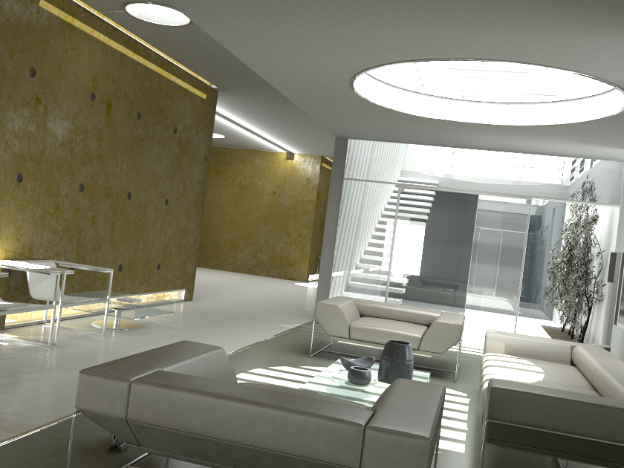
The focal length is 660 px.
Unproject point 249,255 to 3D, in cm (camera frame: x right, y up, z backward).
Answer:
(-166, -56, -1741)

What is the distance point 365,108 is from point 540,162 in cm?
298

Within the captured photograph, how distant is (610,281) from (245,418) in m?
5.94

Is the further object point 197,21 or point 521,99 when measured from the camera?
point 521,99

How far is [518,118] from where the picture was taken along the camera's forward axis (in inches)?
280

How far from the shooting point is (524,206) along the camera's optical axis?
8.86 m

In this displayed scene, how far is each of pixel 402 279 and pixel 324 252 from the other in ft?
3.92

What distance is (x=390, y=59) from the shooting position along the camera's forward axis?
204 inches

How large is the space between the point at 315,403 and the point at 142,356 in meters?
0.95

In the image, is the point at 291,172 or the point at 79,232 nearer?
the point at 79,232

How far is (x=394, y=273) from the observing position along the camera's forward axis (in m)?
9.26

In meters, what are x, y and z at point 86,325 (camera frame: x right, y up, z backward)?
(-2.39, -0.97, -6.99)

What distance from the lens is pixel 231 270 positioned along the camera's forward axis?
17514mm

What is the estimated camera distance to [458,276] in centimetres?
904

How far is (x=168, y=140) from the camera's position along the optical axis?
29.3 ft

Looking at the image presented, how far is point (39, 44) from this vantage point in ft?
20.5

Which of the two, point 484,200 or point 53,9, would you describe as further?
point 484,200

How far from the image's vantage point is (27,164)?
6.28 meters

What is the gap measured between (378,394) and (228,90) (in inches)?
264

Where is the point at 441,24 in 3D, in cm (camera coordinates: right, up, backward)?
(84, 135, -424)

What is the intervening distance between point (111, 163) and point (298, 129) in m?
6.02

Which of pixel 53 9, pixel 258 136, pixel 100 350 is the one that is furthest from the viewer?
pixel 258 136

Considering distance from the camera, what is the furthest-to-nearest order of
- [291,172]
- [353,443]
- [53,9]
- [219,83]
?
[291,172], [219,83], [53,9], [353,443]
